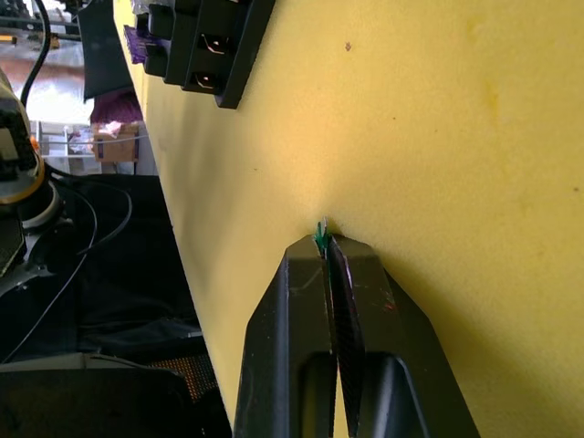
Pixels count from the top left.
1. Camera distance of the purple fuse at column 138, row 44? A rough figure will do.
13 centimeters from the camera.
2. Quick one: depth of the green fuse at column 320, row 240? A rough figure will do.
Approximately 10 centimeters.
3. How far from the camera would you say the spot at pixel column 550, row 14 is? A rough figure will do.
It's 5 centimeters away.
4. How much further from the camera does the spot at pixel column 298, row 57 appear to be than the spot at pixel column 384, row 114? A rough figure will do.
3 centimeters.
5. the spot at pixel column 394, row 52 vs the spot at pixel column 52, row 227, which is further away
My answer is the spot at pixel column 52, row 227.
6. How far would I have to move to get from the purple fuse at column 138, row 44 to the green fuse at column 320, row 240 in a straight line? A rough figure will do.
It's about 10 centimeters.
